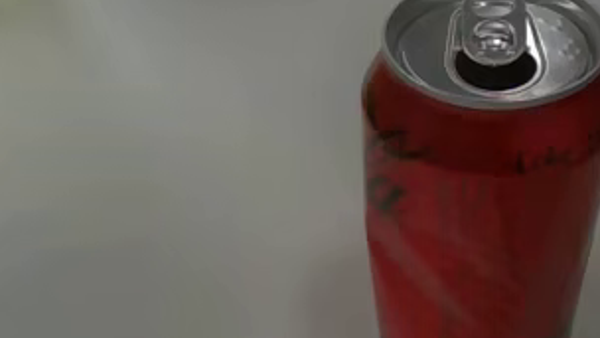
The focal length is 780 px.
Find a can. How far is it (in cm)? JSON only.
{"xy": [492, 200], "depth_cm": 18.5}
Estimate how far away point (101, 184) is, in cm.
34.2
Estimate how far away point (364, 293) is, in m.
0.291
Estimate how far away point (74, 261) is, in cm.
31.1
